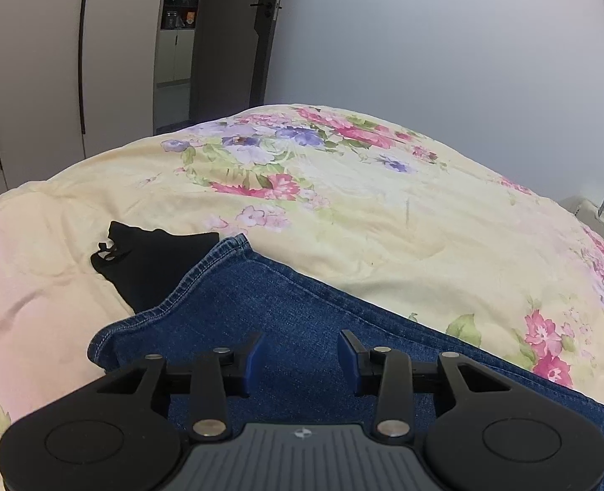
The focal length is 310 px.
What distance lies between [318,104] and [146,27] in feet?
4.189

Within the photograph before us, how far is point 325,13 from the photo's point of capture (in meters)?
1.667

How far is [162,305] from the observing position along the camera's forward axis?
0.221 metres

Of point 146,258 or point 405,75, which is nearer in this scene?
point 146,258

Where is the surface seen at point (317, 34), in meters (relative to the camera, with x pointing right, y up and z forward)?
(0.102, 1.441, 1.771)

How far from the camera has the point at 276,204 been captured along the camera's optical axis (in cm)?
36.8

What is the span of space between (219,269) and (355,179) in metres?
0.293

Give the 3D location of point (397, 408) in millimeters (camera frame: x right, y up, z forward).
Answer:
(23, -39, 65)

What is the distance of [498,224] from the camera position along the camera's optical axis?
1.552 ft

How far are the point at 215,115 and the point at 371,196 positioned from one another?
2215mm

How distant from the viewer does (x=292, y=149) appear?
51.3 centimetres

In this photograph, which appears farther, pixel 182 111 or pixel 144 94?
pixel 182 111

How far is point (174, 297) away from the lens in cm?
23.1

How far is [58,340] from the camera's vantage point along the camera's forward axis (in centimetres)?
17.8

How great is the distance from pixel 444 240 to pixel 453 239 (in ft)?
0.062

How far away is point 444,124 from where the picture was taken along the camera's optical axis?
166.2 cm

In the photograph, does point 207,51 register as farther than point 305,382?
Yes
